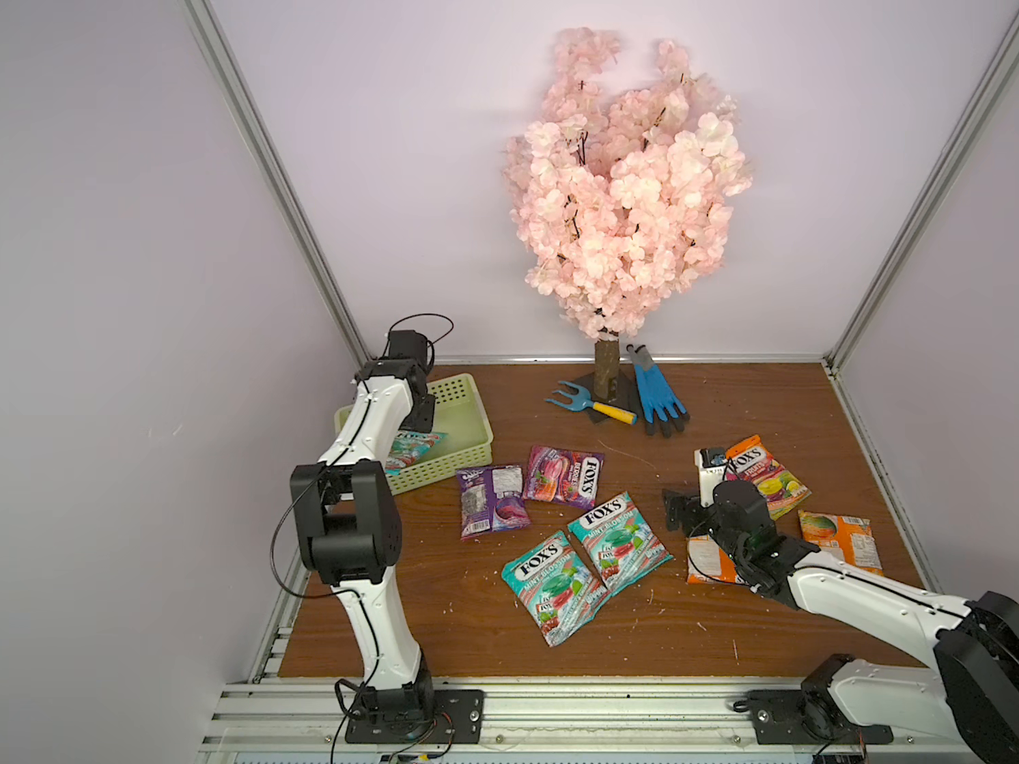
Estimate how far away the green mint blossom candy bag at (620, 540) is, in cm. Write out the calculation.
Edge pixels: (600, 505), (639, 574)
True span ≈ 14.5 cm
Span in pixels = √((639 − 600)² + (574 − 505)²) = 79 px
Focal length ≈ 500 px
Depth = focal length × true span ÷ span in pixels = 500 × 14.5 ÷ 79 = 91.8 cm
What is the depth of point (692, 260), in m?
0.79
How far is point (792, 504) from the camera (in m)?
0.97
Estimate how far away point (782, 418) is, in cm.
112.6
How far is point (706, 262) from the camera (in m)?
0.80
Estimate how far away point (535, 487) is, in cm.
97.8
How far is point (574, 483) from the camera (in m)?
0.98
